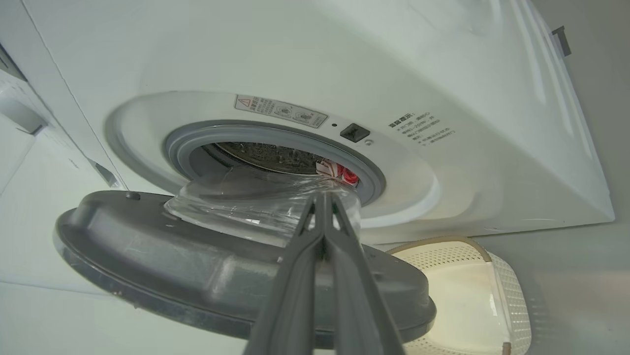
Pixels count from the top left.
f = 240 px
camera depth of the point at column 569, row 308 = 36 cm
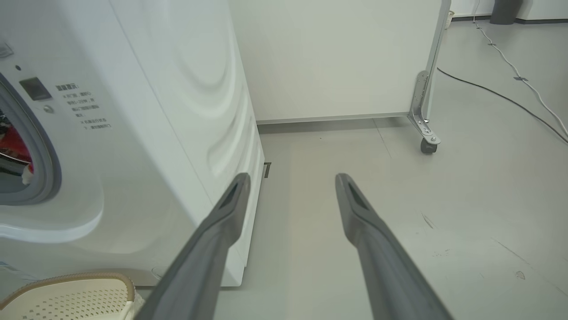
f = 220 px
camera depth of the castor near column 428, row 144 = 74 cm
